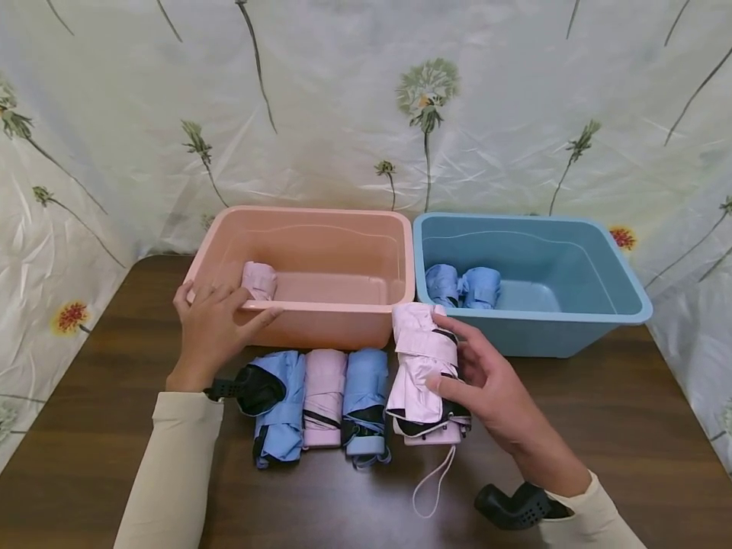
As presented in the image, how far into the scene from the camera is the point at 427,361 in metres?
0.37

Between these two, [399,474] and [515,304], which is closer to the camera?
[399,474]

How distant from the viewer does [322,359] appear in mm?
583

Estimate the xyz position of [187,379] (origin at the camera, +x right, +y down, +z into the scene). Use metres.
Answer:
(-0.204, 0.132, 0.431)

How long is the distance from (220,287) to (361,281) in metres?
0.30

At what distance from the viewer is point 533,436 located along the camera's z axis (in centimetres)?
32.6

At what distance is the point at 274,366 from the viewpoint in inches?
21.15

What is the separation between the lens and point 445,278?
0.68m

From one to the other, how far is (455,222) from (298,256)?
29.5 cm

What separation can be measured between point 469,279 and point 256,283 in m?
0.38

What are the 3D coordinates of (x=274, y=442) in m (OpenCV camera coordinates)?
(-0.117, 0.240, 0.486)

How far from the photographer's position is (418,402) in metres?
0.35

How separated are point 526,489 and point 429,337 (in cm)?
17.4

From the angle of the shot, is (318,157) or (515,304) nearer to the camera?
(318,157)

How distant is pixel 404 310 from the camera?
42.1 centimetres

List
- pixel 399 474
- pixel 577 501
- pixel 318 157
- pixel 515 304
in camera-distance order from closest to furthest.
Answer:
pixel 577 501 → pixel 399 474 → pixel 318 157 → pixel 515 304

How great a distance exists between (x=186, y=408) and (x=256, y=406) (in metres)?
0.12

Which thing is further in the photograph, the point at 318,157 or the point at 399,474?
the point at 318,157

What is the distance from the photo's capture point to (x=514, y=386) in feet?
1.15

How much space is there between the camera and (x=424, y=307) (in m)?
0.42

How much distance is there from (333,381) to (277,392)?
83mm

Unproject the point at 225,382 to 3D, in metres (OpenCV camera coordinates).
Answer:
(-0.170, 0.145, 0.456)

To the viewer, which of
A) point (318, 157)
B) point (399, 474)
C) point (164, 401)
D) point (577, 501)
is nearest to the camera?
point (577, 501)
